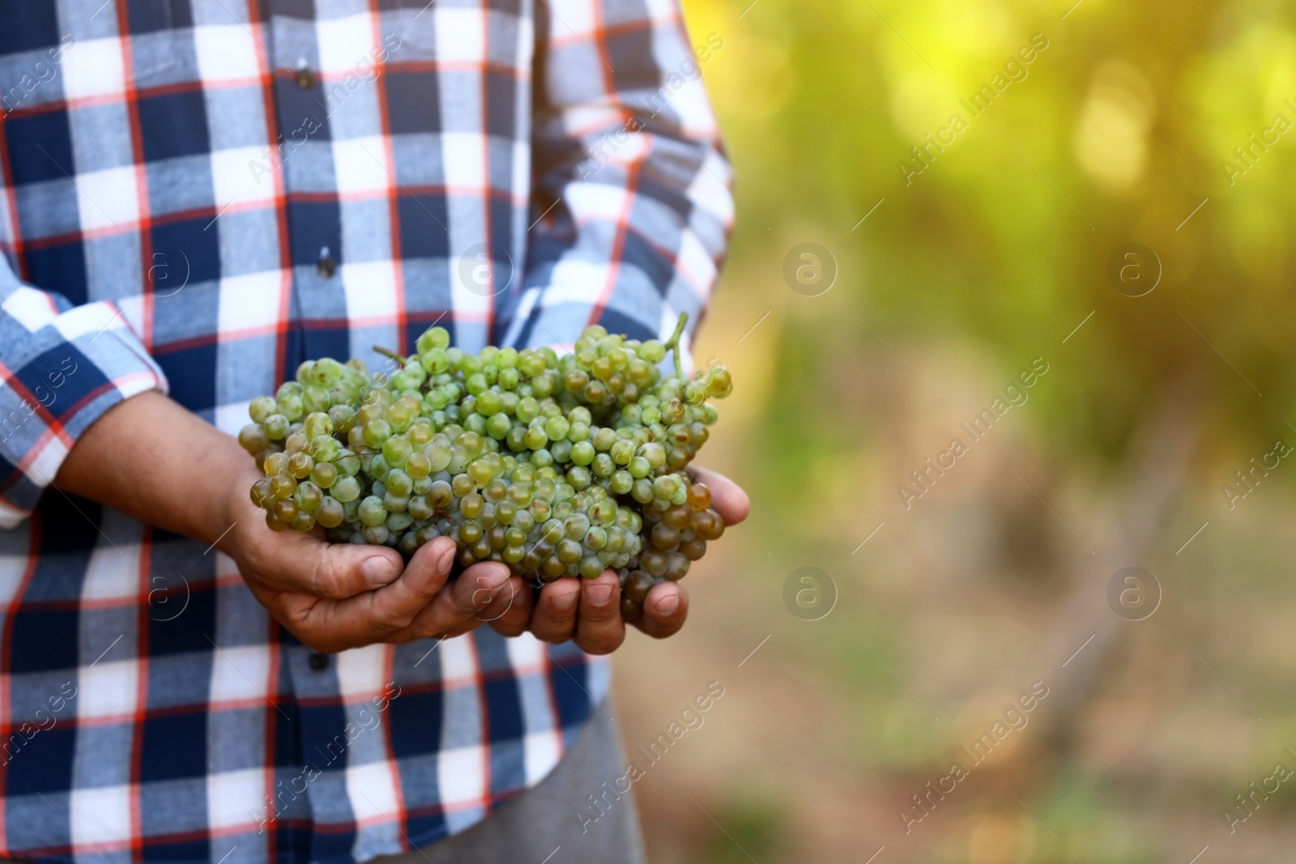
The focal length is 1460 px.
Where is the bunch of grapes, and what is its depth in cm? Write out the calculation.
Position in the image: (499, 456)
Endpoints: (239, 440), (709, 491)
Apparent span = √((709 - 239)² + (491 - 440)²) = 473 px
True span ≈ 25.0 cm
Distance from the camera = focal length × true span / apparent span = 1460 × 25.0 / 473 = 77.2 cm
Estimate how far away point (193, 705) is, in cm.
85.3
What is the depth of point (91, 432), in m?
0.791
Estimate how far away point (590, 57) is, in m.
0.968
